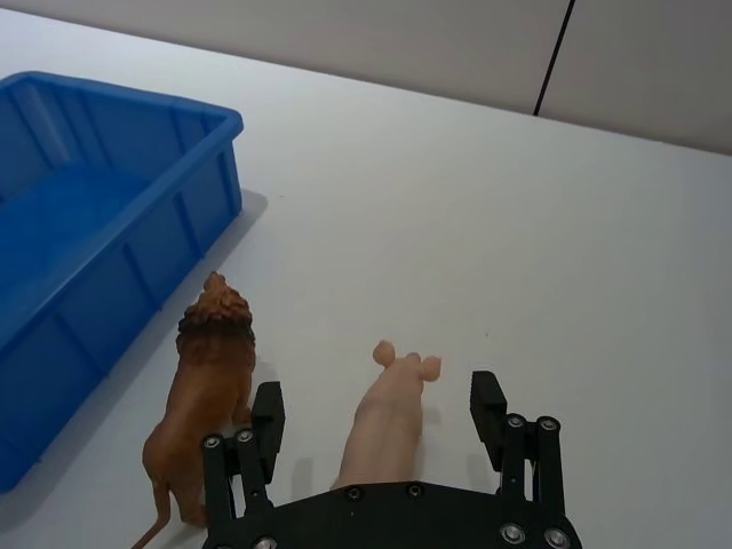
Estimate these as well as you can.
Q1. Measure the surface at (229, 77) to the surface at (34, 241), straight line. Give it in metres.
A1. Straight line: 0.279 m.

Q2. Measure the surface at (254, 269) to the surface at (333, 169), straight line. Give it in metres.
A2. Straight line: 0.125 m.

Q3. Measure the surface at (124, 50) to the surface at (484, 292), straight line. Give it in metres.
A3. Straight line: 0.506 m.

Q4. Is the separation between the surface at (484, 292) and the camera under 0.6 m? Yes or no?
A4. Yes

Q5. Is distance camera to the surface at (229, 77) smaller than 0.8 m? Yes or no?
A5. Yes

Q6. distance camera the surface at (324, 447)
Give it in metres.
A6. About 0.216 m from the camera.

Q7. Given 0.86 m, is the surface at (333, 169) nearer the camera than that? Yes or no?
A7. Yes

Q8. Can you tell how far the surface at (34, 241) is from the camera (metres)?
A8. Roughly 0.297 m.

